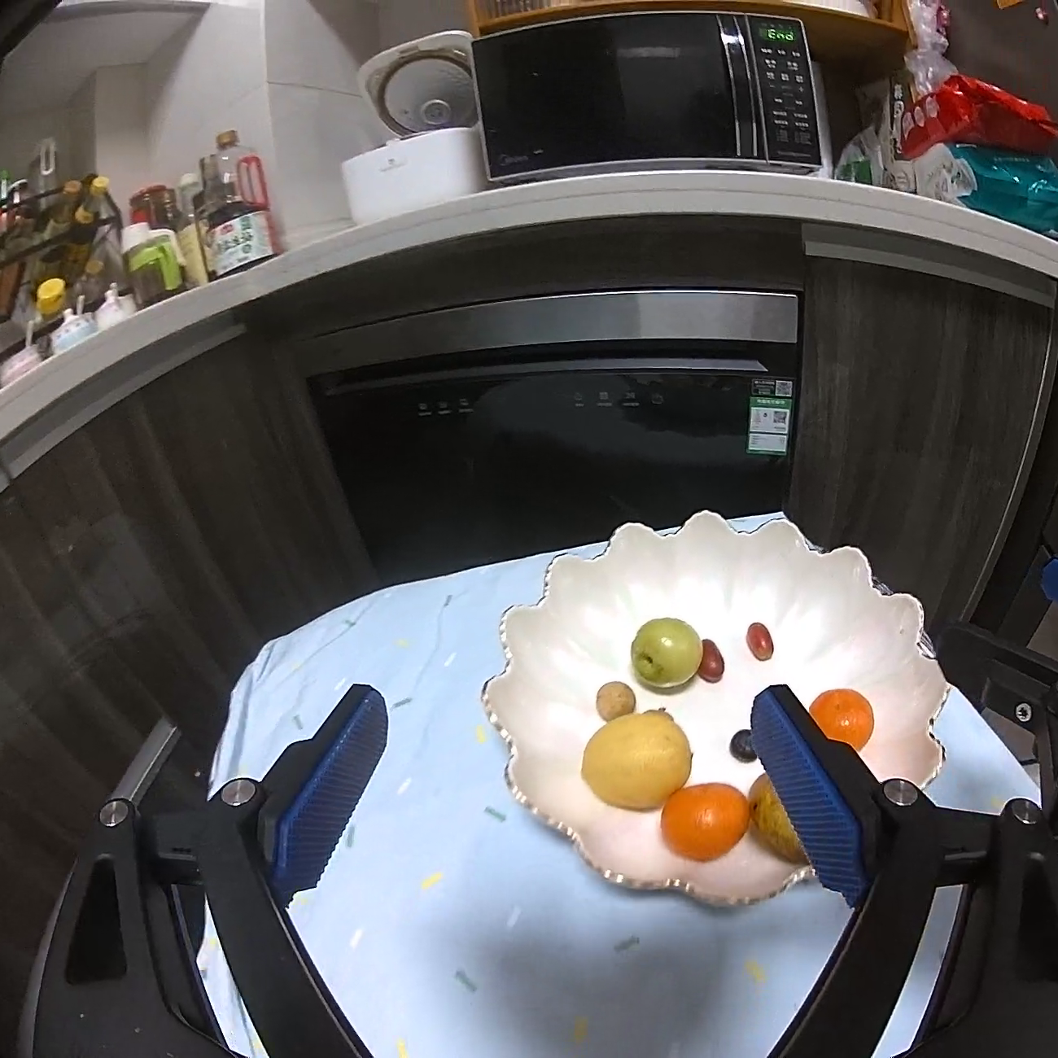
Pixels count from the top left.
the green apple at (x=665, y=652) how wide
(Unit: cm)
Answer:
Approx. 4.8cm
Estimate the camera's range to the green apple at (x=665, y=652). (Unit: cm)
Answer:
Approx. 31.2cm
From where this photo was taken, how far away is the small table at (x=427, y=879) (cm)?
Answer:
Approx. 24.2cm
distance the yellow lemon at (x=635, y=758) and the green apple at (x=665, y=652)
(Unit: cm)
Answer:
Approx. 8.6cm
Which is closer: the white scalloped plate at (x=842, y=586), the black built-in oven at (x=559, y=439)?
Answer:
The white scalloped plate
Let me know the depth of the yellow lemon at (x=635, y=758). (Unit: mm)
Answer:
Approx. 243mm
